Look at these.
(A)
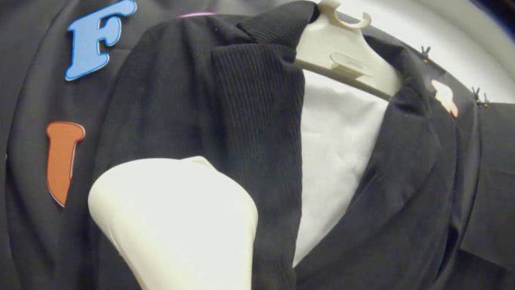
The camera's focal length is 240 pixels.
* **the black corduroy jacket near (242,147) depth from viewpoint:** 157 mm
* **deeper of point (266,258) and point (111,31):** point (111,31)
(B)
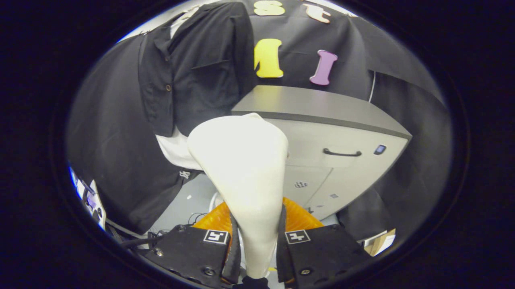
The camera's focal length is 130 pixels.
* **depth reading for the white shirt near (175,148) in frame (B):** 413 mm
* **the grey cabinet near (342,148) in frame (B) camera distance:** 279 mm
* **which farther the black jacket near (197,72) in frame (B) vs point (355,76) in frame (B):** point (355,76) in frame (B)
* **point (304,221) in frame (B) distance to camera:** 82 mm
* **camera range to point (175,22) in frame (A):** 201 mm
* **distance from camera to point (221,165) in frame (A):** 156 mm
